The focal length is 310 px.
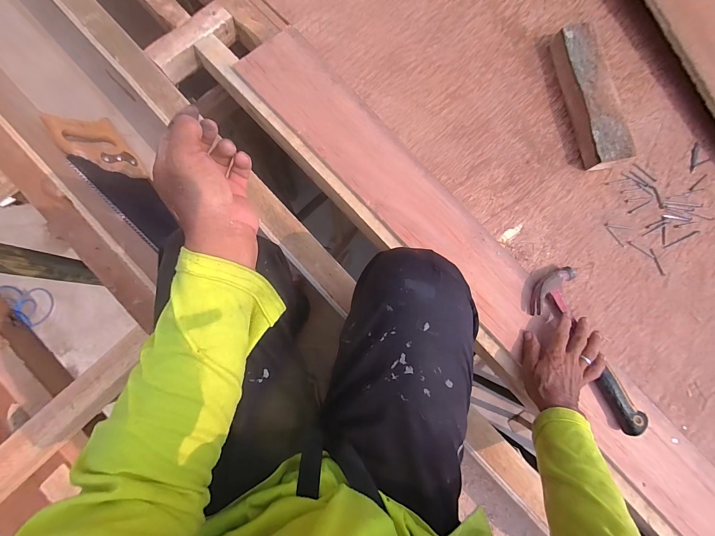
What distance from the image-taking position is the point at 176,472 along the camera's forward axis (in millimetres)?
238

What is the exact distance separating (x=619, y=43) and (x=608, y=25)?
4.5 cm

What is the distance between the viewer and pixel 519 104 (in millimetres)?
620

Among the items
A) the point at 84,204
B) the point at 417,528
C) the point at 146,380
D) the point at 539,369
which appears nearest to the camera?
the point at 146,380

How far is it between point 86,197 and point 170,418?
22.28 inches

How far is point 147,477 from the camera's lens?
0.226 metres

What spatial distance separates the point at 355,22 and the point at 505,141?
383 mm

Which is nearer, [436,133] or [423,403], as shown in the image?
[423,403]

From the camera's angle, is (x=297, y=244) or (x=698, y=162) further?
(x=698, y=162)

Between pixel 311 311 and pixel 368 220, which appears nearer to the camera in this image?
pixel 368 220

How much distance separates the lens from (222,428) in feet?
0.880

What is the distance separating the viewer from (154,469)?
229 mm

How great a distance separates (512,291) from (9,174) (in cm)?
93.0

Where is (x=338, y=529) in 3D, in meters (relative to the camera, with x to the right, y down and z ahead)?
(-0.015, 0.203, 0.243)

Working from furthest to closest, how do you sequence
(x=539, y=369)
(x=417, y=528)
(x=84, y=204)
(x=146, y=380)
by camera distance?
(x=84, y=204)
(x=539, y=369)
(x=417, y=528)
(x=146, y=380)

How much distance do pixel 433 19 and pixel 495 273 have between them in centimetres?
52.8

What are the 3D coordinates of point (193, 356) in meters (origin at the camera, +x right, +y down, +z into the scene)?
(-0.126, 0.068, 0.240)

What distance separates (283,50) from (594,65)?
59.0cm

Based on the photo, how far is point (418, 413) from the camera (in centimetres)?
33.1

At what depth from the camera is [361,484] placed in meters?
0.340

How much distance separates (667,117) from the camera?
0.638 meters

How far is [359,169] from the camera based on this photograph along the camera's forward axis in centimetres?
56.8

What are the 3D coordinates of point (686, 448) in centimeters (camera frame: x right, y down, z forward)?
(57.6, 31.4, 54.8)
